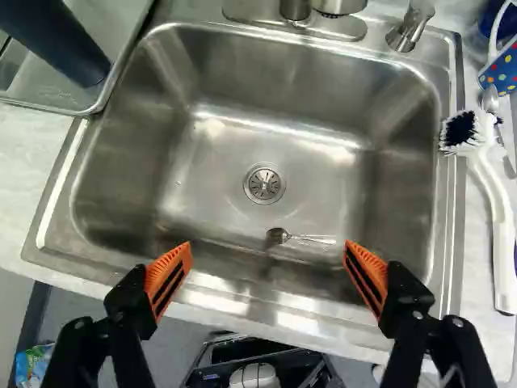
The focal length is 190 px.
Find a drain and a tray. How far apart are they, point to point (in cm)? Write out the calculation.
Drain: at (265, 183), depth ≈ 50.0 cm
Tray: at (49, 107), depth ≈ 30.9 cm
Offset in the image plane ≈ 37.7 cm
Depth offset = 50.0 - 30.9 = 19.1 cm
Distance = √(offset in the image plane² + depth offset²) = √(37.7² + 19.1²) = 42.3 cm
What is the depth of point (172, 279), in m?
0.148
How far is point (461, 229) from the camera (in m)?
0.269
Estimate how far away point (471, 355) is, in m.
0.082
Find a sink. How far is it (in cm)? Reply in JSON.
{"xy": [315, 137], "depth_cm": 51.0}
